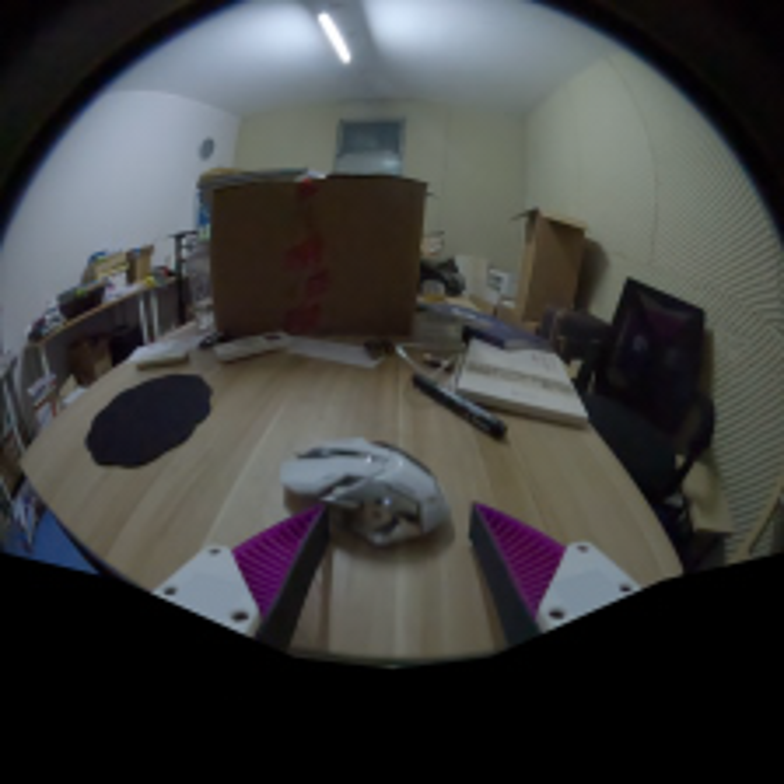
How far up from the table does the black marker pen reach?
16 millimetres
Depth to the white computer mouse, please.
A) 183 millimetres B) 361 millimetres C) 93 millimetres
A
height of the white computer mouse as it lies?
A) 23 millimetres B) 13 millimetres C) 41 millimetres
C
